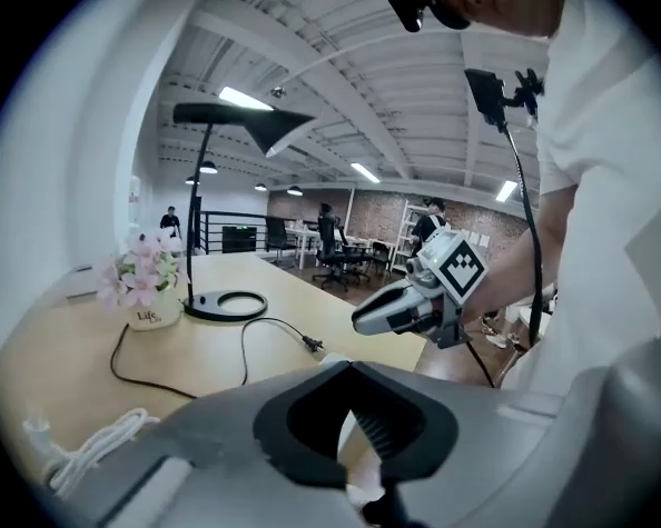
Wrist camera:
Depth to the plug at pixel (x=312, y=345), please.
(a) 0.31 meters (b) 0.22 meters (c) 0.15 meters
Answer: a
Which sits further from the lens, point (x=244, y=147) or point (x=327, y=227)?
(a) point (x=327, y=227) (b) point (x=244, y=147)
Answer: b
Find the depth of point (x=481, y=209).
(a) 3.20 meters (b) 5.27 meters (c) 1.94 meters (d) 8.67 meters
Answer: a
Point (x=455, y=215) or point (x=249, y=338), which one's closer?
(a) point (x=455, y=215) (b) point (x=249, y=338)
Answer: b
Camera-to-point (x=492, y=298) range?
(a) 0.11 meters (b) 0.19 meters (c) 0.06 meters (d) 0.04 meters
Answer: b
